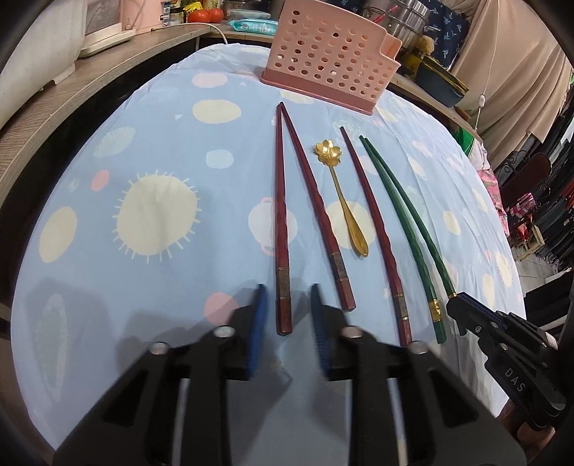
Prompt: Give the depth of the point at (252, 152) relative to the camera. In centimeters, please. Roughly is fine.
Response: 18

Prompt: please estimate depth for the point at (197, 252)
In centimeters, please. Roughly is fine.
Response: 13

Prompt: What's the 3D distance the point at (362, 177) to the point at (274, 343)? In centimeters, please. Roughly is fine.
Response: 17

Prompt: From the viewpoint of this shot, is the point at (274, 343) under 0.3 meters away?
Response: Yes.

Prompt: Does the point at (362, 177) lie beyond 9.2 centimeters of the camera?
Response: Yes.

